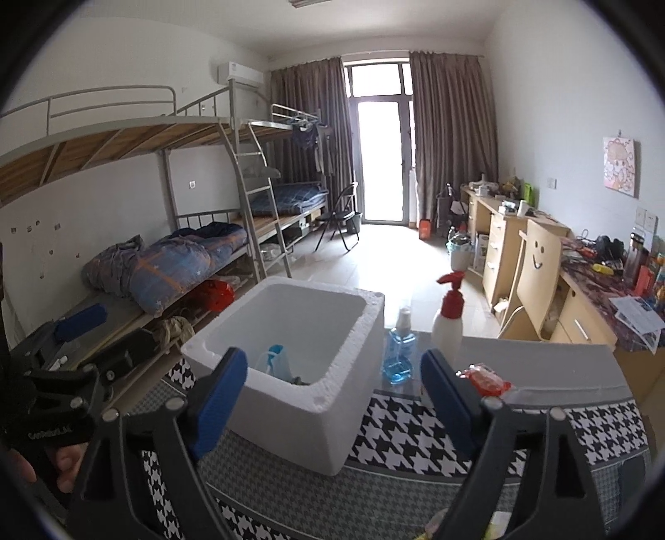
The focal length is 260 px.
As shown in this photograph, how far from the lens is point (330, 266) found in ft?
8.559

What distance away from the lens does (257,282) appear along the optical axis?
2.215m

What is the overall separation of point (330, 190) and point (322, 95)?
1.536 m

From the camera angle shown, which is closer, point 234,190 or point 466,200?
point 466,200

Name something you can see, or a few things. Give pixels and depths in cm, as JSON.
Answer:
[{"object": "blue-and-white pouch", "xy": [274, 363], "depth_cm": 29.1}, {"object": "white bottle", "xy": [449, 320], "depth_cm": 26.9}, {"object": "blue bottle", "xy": [400, 353], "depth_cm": 34.3}, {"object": "red packet", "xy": [484, 376], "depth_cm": 32.4}, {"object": "houndstooth cloth", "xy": [399, 428], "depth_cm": 29.6}]

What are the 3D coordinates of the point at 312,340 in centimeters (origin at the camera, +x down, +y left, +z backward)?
(7.9, 2.9, -34.4)

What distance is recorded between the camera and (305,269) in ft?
8.421

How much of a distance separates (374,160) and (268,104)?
2.004 metres

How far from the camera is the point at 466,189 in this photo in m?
2.615

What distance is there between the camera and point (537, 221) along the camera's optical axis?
4.257 ft

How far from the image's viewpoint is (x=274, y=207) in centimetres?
205.7

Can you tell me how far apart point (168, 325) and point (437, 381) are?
177.8 centimetres

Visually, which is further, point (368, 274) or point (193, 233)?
point (368, 274)

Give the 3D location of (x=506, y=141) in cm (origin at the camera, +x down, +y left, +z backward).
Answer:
(-176.8, -215.3, -225.9)

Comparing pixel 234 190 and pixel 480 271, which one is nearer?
pixel 480 271

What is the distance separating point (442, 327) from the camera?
10.77 inches

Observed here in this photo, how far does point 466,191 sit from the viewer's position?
255.8 centimetres

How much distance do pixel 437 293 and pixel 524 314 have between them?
2.989 feet
